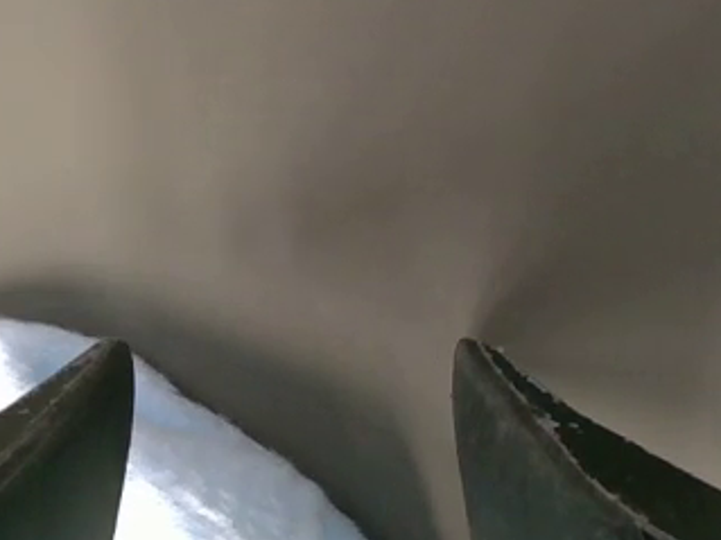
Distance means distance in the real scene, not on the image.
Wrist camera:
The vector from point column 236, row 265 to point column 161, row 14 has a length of 4.9cm.
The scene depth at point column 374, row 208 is 15.3cm.
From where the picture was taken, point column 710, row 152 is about 12.6cm away.
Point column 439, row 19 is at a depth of 13.4cm.
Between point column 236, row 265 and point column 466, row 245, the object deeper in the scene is point column 236, row 265.
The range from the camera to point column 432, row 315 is 15.7cm.
